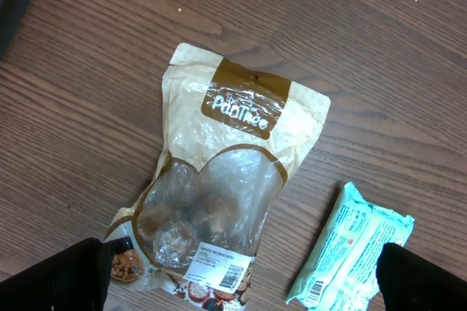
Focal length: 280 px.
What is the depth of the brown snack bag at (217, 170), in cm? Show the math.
Physical span ≈ 20.9 cm
Edges: (174, 293), (253, 72)
Span in the image = √((253 - 174)² + (293 - 72)²) = 235 px
Depth = focal length × physical span / span in the image = 280 × 20.9 / 235 = 24.9 cm
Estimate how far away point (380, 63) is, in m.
0.283
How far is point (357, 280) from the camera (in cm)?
26.2
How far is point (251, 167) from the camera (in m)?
0.254
